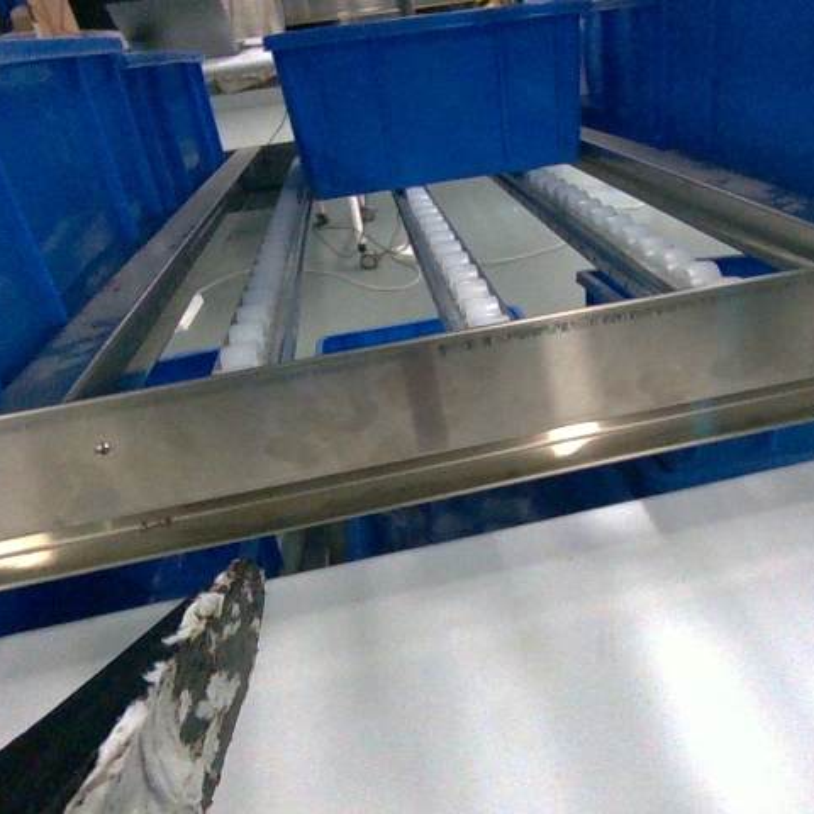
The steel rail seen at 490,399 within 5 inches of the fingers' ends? No
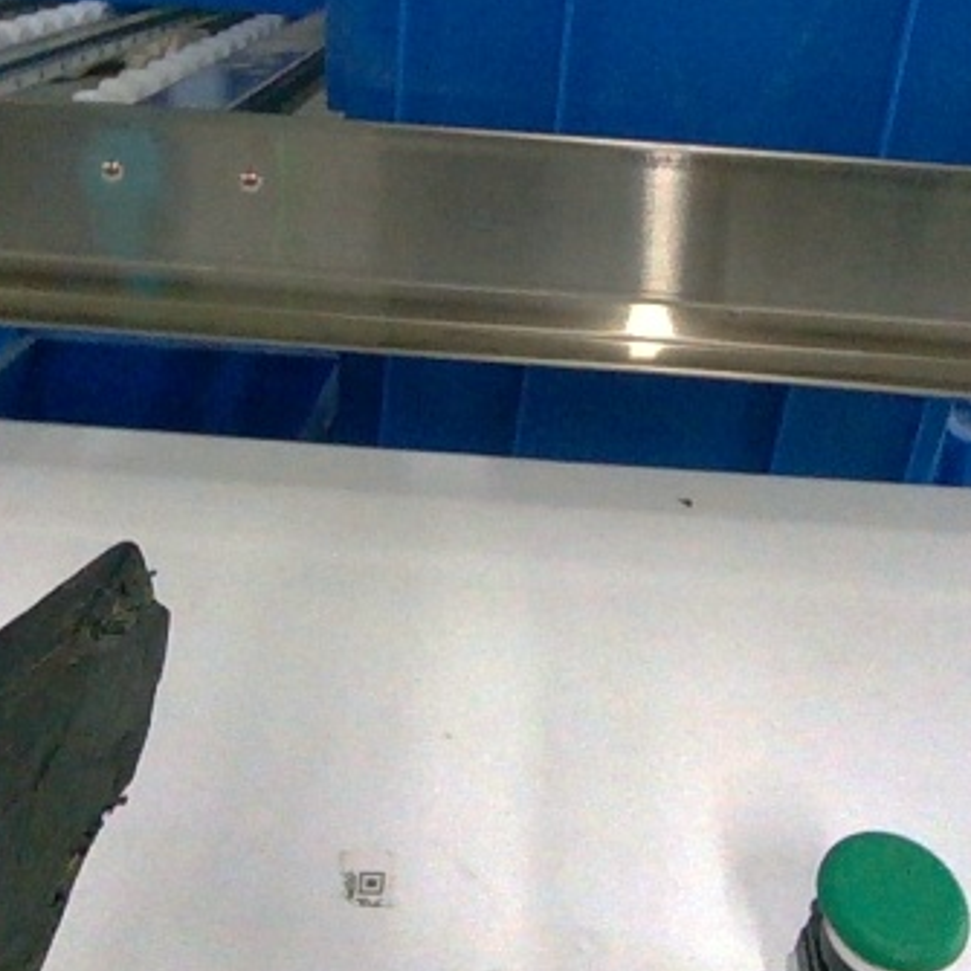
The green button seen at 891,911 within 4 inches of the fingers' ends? No
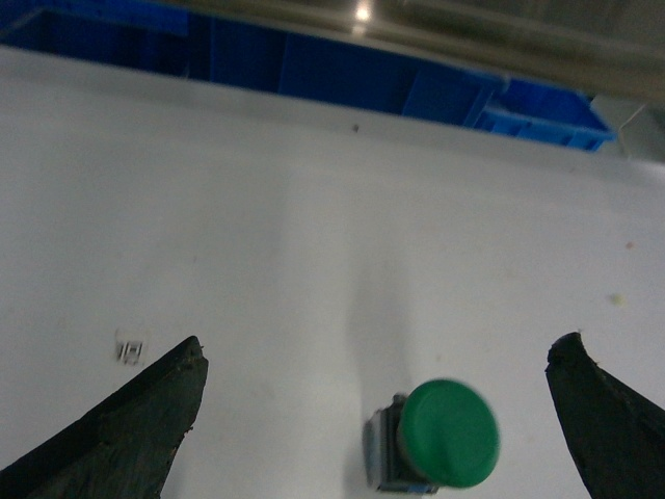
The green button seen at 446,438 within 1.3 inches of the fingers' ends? No
